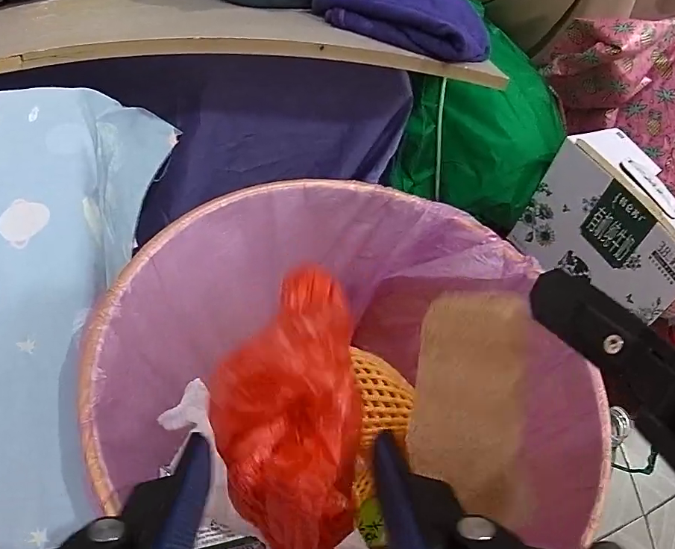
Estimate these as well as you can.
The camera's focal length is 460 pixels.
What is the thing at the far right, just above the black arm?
It is a white box with a dark green label and a floral print.
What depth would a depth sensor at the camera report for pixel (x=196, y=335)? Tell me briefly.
Around 23.5 cm.
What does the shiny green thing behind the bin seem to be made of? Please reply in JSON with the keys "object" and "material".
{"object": "green bag", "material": "plastic"}
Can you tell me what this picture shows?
A gripper is over a round bin with a pink liner, with a knotted red plastic bag between its fingers and other rubbish inside, while fabric, a green bag and a printed box surround the bin.
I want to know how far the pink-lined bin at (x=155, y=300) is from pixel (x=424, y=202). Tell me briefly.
approx 16.0 cm
